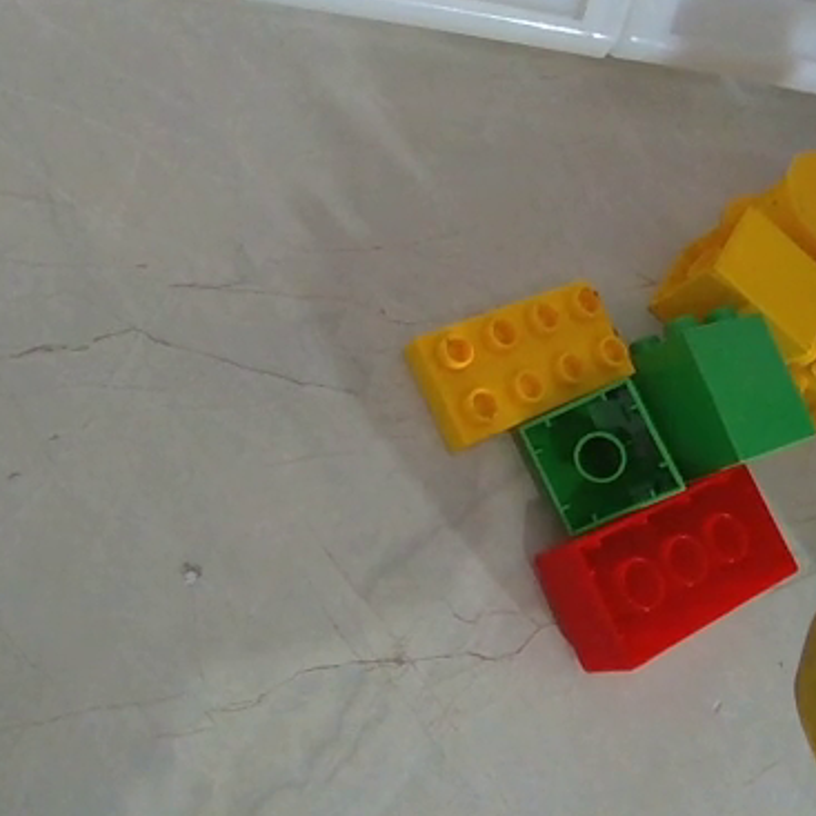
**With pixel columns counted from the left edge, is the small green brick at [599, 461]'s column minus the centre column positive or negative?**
Positive.

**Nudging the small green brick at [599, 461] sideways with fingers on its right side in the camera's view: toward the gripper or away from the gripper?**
Toward the gripper.

